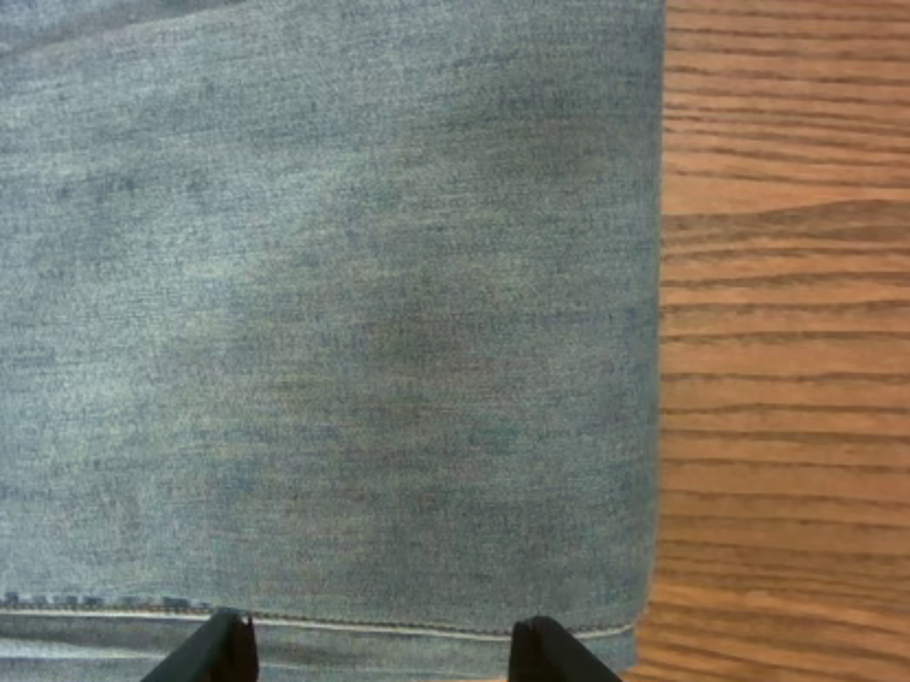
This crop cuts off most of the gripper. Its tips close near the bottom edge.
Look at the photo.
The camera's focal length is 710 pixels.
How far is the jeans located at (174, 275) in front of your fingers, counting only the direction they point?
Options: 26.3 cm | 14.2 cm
14.2 cm
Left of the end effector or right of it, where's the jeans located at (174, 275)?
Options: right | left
left
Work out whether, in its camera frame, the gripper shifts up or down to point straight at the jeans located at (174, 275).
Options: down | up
up
